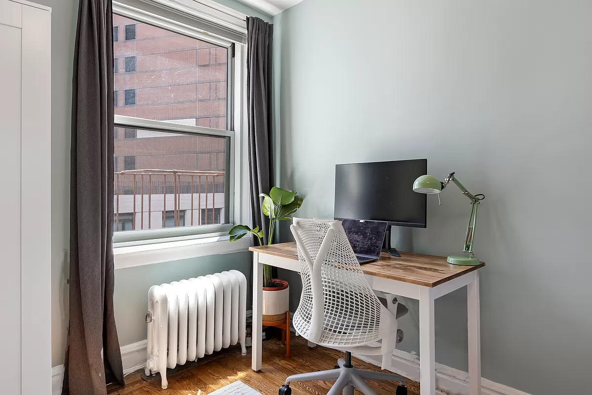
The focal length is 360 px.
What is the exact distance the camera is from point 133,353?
7.41 feet

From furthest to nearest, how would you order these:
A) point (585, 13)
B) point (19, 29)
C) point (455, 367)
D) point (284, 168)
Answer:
point (284, 168) > point (455, 367) > point (585, 13) > point (19, 29)

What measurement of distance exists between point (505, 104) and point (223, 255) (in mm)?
2069

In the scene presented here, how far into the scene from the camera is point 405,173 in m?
2.02

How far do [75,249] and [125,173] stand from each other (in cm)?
63

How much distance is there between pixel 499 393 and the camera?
183 centimetres

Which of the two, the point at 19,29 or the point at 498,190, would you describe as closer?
the point at 19,29

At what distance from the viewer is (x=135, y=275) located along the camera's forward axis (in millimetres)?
2262

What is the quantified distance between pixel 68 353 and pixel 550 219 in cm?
255

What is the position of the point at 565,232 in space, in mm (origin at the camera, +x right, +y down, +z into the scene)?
(1226, 161, 1628)

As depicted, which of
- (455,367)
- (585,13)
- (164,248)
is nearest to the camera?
(585,13)

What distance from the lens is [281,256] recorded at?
2029mm

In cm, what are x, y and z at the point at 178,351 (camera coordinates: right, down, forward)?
(-72, 95, 220)

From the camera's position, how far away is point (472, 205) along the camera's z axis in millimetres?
1794

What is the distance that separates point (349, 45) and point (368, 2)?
0.92 ft

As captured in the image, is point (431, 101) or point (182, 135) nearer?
point (431, 101)

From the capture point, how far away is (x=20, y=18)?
1.22m

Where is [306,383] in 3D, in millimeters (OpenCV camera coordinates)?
(64, 1101, 2115)

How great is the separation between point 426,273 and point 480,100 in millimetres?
982

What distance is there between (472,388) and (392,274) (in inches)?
31.1

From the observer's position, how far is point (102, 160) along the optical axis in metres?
2.00

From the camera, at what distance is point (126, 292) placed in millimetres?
2232
